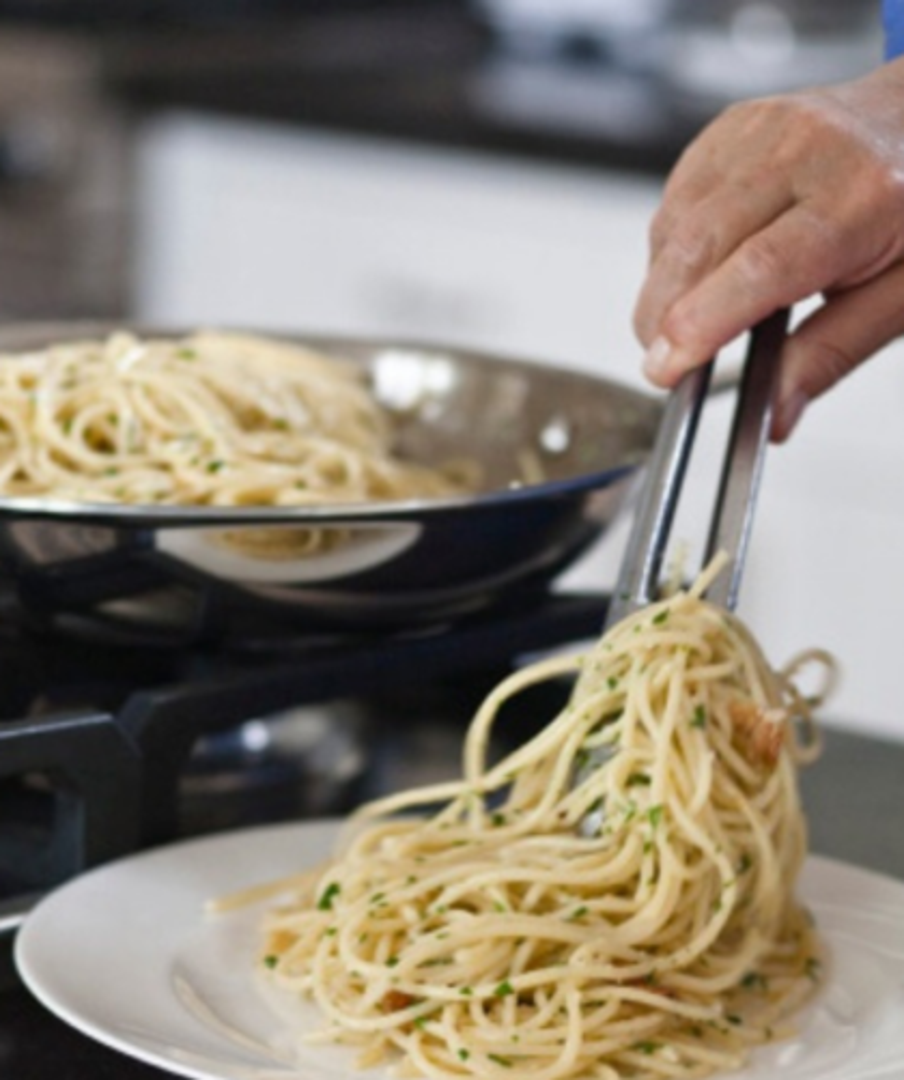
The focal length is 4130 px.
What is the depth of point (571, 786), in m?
1.417
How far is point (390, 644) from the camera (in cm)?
152.4
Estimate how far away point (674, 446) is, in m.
1.403
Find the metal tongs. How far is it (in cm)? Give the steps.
Pixel: (672, 482)
Edges: (582, 831), (780, 310)
Size in the image = sqrt((780 - 582)^2 + (831 - 310)^2) = 557 px
True size: about 19.0 cm
Distance from the camera = focal length * true size / size in the image = 4130 * 19.0 / 557 = 140.9 cm
